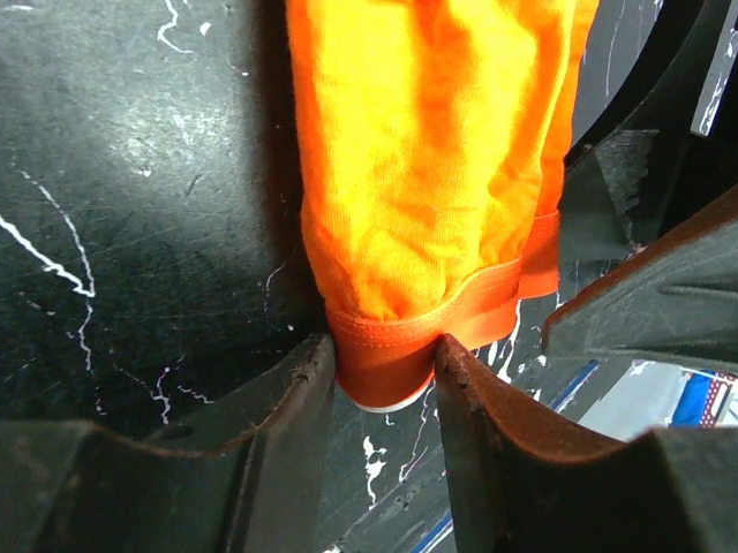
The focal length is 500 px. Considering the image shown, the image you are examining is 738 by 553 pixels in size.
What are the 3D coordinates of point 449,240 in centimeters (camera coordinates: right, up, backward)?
(2.0, 0.9, -12.5)

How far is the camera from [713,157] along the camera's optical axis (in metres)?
0.17

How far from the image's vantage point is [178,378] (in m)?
0.12

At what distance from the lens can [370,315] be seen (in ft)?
0.42

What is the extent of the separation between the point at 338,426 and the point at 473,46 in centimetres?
12.6

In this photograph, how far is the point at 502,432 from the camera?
7.2 centimetres

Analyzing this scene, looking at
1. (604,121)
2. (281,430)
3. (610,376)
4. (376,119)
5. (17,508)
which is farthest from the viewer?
(610,376)

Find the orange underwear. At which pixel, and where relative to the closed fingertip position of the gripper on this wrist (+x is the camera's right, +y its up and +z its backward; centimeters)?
(429, 173), offset (1.0, 4.4, 3.1)

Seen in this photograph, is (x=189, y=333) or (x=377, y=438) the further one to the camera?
(x=377, y=438)

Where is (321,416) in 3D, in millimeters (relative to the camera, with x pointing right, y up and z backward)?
(-11, -34, -121)

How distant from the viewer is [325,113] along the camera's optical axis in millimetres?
104

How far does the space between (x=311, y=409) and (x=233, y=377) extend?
0.113ft

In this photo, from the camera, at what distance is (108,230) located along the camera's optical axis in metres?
0.10

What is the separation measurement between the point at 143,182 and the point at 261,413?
5.1 centimetres

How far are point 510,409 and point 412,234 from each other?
53mm

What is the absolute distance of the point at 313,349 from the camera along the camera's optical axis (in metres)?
0.12

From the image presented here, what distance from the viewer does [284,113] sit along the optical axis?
11.4 cm

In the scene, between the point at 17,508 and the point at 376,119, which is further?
the point at 376,119
